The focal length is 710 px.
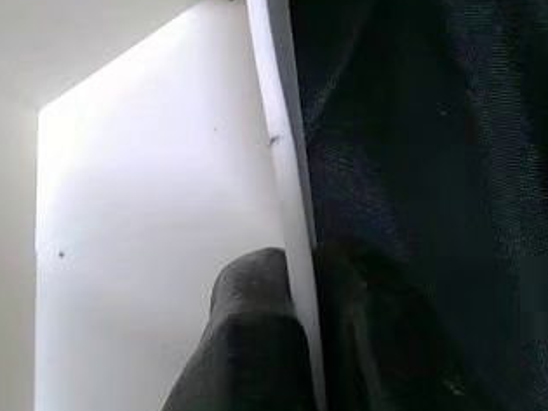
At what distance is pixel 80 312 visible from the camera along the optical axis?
0.124 m

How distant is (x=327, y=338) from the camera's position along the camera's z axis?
7.3cm

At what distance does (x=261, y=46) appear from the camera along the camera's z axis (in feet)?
0.320

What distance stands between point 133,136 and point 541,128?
0.240ft

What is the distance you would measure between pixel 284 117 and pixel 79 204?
55 millimetres

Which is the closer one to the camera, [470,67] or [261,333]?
[261,333]

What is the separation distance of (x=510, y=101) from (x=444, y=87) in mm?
11

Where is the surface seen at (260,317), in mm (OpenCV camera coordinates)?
(-1, 11, 69)

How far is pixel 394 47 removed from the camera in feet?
0.399

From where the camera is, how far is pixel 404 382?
2.48 inches

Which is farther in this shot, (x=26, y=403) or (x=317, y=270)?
(x=26, y=403)

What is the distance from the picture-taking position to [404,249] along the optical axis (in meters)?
0.108

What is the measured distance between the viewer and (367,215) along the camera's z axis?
4.37 inches

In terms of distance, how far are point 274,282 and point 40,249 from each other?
0.230 feet

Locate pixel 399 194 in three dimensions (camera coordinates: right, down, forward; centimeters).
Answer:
(2.0, -0.2, 11.2)

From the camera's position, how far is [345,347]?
69mm

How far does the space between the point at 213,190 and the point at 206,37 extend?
3.2 cm

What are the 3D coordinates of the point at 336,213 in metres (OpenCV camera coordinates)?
(0.010, 0.001, 0.111)

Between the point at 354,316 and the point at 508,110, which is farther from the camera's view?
the point at 508,110

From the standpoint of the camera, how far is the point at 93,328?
123 mm

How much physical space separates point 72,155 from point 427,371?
0.095 m
